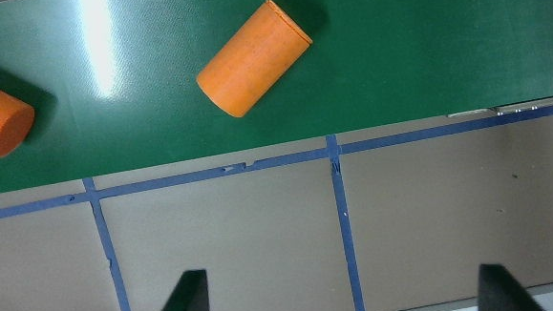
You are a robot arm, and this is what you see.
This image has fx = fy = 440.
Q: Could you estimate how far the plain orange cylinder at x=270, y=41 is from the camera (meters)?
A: 0.32 meters.
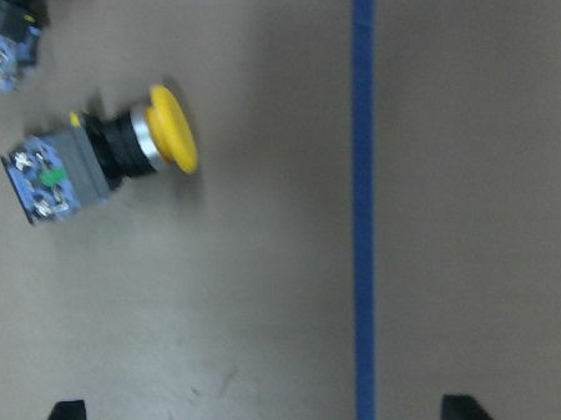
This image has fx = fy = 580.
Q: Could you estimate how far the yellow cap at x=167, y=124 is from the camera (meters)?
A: 0.24 meters.
